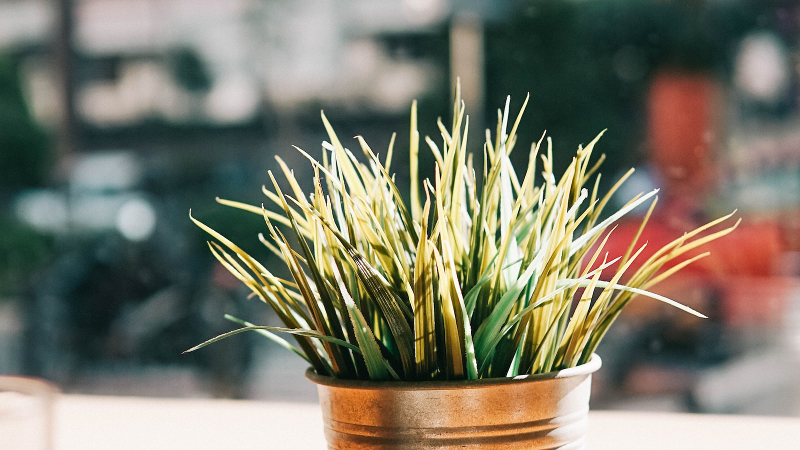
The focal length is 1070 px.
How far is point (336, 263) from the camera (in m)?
0.472
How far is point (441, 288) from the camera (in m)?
0.422
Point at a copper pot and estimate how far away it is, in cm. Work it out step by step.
Position in the image: (459, 412)
Edge pixels: (322, 415), (586, 407)
Apparent span = sqrt((586 - 322)**2 + (415 - 407)**2) = 264 px
Actual span ~ 10.4 cm
Distance from the camera = focal length * actual span / apparent span = 1070 * 10.4 / 264 = 42.2 cm
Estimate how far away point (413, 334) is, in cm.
44.1
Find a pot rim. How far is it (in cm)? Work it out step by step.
Position in the image: (457, 382)
Edge pixels: (306, 377), (598, 367)
Apparent span = sqrt((598 - 306)**2 + (377 - 367)**2) = 292 px
Actual span ~ 11.7 cm
Distance from the camera = focal length * actual span / apparent span = 1070 * 11.7 / 292 = 42.9 cm
